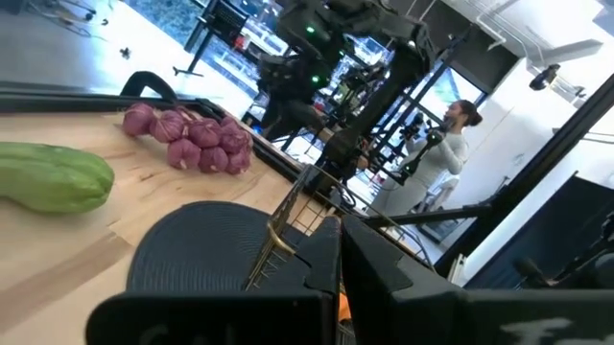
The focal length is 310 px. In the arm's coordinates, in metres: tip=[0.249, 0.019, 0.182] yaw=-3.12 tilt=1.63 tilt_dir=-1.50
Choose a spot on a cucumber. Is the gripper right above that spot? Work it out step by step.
Cucumber: pixel (56, 177)
Where the gripper would land: below the image
Offset right in the image ≈ -0.168 m
Offset up in the image ≈ 0.146 m
Image right, in the arm's axes = (cos(yaw), sin(yaw)) = (cos(-3.12), sin(-3.12)) = (-1.000, -0.022)
Image up, in the arm's axes = (-sin(yaw), cos(yaw)) = (0.022, -1.000)
Move = offset right × image right + offset up × image up = -0.168 × (-1.000, -0.022) + 0.146 × (0.022, -1.000) = (0.171, -0.142) m
Goal = tip + move = (0.249, 0.019) + (0.171, -0.142) = (0.420, -0.123) m
Distance to move = √(0.171² + (-0.142)²) = 0.222 m
Lined up (within 0.02 m)? 0.222 ≥ 0.02, so no
